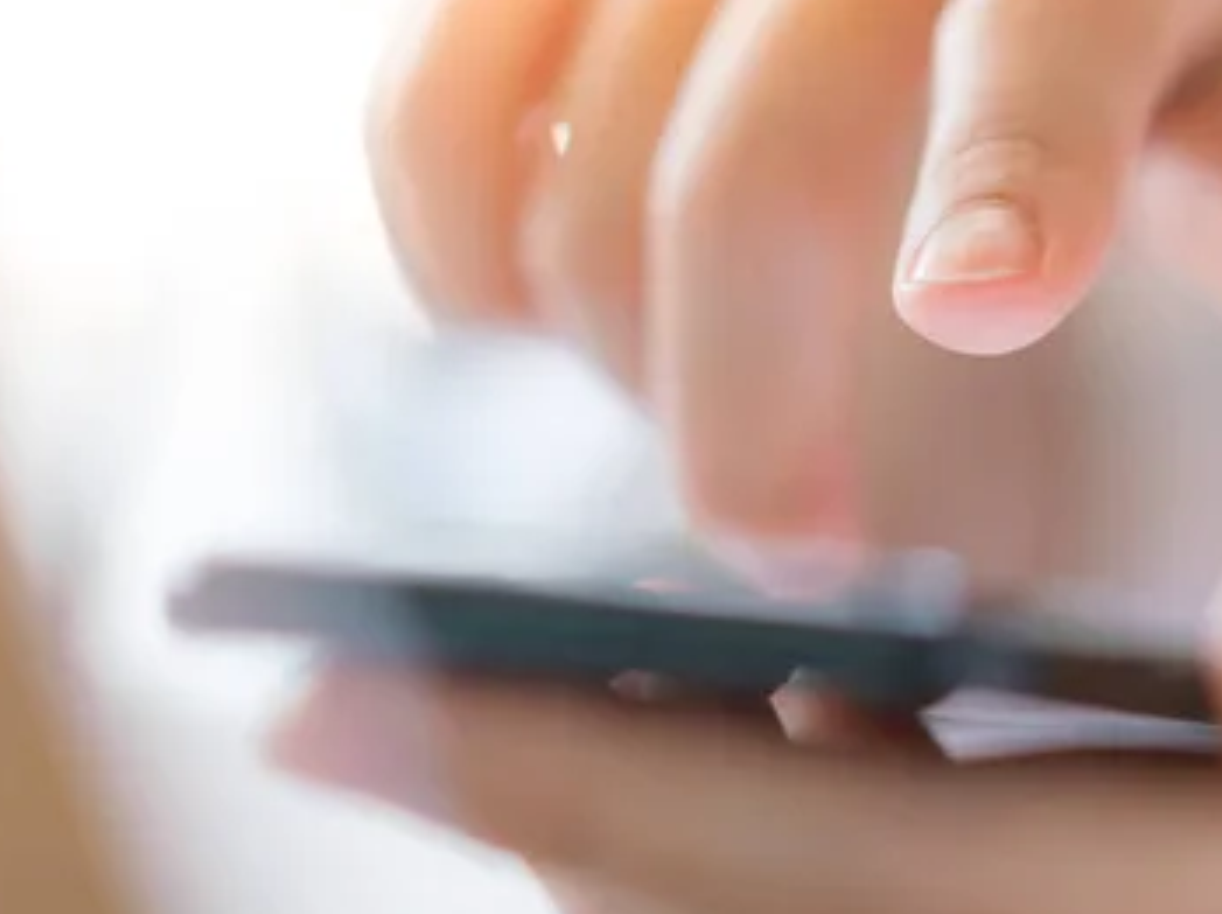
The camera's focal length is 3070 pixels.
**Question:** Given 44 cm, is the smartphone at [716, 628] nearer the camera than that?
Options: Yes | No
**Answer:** Yes

